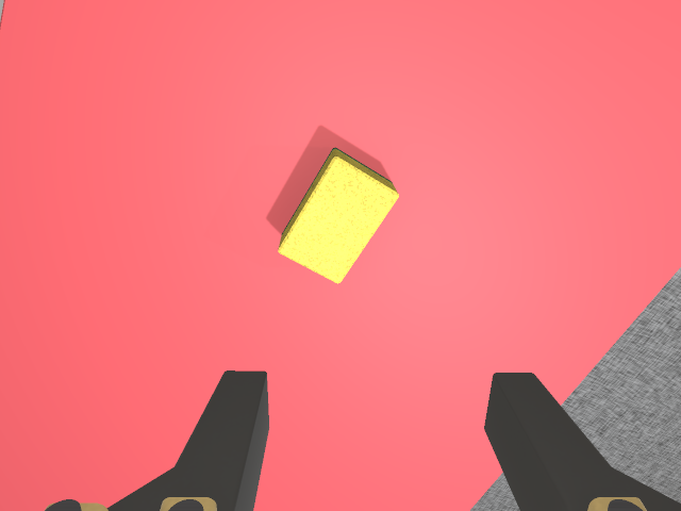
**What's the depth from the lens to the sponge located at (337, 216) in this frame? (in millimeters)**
349 millimeters.

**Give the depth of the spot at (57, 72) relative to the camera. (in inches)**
13.2 inches.

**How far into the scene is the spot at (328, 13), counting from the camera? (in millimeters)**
324 millimeters.

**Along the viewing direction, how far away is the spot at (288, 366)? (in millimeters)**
453 millimeters.

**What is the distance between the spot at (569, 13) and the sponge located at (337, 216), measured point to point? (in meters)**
0.229 meters.

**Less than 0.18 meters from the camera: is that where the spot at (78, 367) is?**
No.

